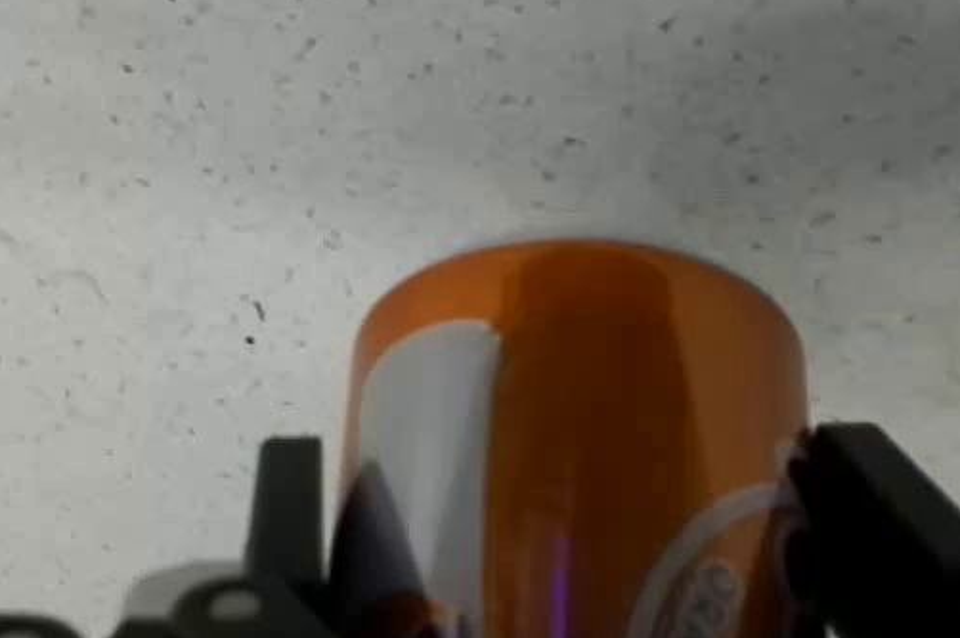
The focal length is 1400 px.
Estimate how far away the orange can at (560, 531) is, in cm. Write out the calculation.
Real size ≈ 4.0 cm
Opposite edges: (409, 541), (788, 516)
Size in pixels = √((788 − 409)² + (541 − 516)²) = 380 px
Depth = focal length × real size / size in pixels = 1400 × 4.0 / 380 = 14.7 cm
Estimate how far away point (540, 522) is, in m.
0.140
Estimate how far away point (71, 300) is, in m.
0.331
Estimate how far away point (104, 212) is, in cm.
30.7
